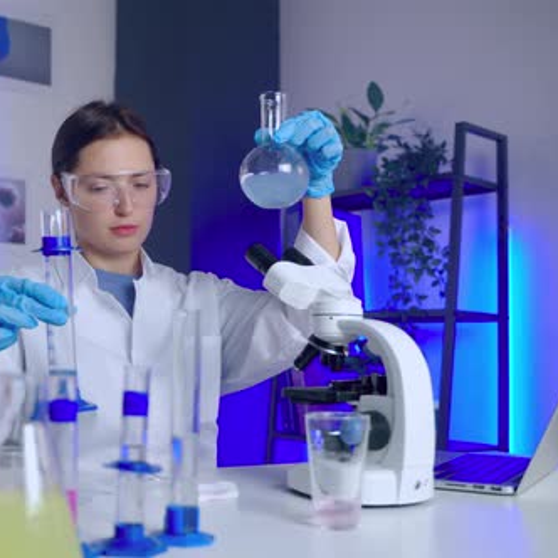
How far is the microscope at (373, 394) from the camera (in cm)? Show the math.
Edges: (262, 245), (305, 495)
Actual size ≈ 35.4 cm
Size in pixels = √((305 - 262)² + (495 - 245)²) = 254 px
Focal length ≈ 860 px
Distance = focal length × actual size / size in pixels = 860 × 35.4 / 254 = 119.9 cm
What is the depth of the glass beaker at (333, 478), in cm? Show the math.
Edges: (337, 411), (337, 530)
Actual size ≈ 13.6 cm
Size in pixels = 530 - 411 = 119 px
Distance = focal length × actual size / size in pixels = 860 × 13.6 / 119 = 98.3 cm
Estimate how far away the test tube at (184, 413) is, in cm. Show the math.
Edges: (176, 314), (191, 547)
Actual size ≈ 24.0 cm
Size in pixels = √((191 - 176)² + (547 - 314)²) = 233 px
Distance = focal length × actual size / size in pixels = 860 × 24.0 / 233 = 88.6 cm
